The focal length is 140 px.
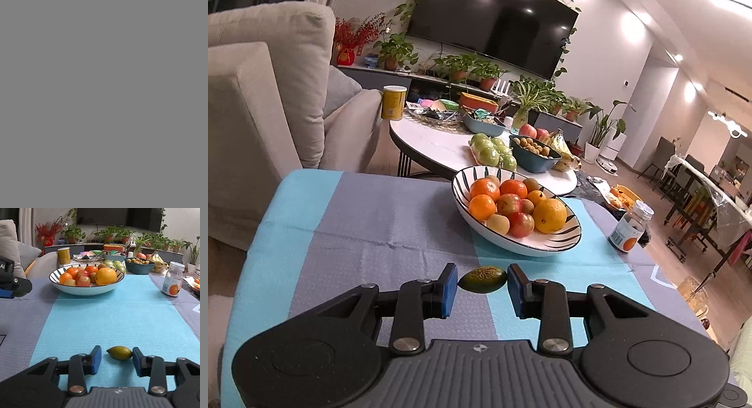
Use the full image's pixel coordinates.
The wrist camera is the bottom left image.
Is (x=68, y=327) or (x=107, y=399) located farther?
(x=68, y=327)

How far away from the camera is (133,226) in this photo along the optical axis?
7.372 feet

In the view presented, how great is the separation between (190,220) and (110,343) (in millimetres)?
3548

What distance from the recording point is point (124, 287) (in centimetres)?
35.3

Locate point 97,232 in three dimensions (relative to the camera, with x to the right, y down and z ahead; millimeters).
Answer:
(-93, -1388, 2271)

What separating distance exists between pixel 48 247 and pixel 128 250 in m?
1.531

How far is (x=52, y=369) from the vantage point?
7.4 cm

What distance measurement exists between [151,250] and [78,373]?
9.048ft

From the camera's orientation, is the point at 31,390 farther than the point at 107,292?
No

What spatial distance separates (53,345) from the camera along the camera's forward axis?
17.8 centimetres

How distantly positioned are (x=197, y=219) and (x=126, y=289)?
3.583m

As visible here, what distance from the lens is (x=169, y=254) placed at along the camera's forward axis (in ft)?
7.949

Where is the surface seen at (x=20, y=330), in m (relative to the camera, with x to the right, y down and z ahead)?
(-0.133, 0.035, 0.201)

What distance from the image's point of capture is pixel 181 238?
243.9cm

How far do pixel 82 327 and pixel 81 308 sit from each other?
56 millimetres

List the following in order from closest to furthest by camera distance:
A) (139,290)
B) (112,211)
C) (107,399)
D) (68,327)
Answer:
(107,399), (68,327), (139,290), (112,211)

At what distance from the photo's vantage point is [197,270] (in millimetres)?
2689

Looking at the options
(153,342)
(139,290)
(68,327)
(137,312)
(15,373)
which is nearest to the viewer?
(15,373)

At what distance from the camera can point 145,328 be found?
0.700 ft

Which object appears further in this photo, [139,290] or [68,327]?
[139,290]

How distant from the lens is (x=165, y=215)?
7.007 feet

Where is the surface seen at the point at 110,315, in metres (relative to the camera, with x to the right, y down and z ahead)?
(0.019, 0.013, 0.243)

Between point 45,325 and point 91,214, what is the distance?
2.498 meters
